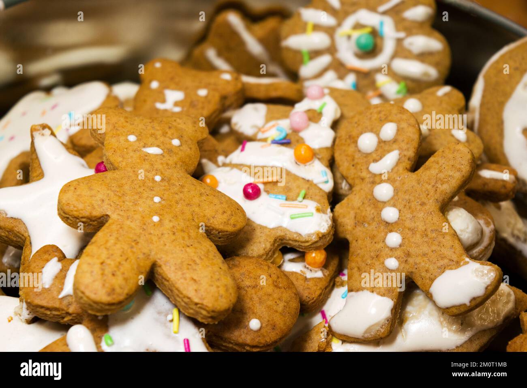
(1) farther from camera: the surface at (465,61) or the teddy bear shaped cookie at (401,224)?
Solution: the surface at (465,61)
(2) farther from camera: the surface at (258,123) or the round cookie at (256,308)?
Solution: the surface at (258,123)
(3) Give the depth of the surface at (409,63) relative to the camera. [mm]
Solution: about 337 millimetres
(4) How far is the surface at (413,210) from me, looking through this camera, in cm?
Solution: about 27.2 centimetres
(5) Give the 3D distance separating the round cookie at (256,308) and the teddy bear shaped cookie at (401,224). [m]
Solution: about 0.057 metres
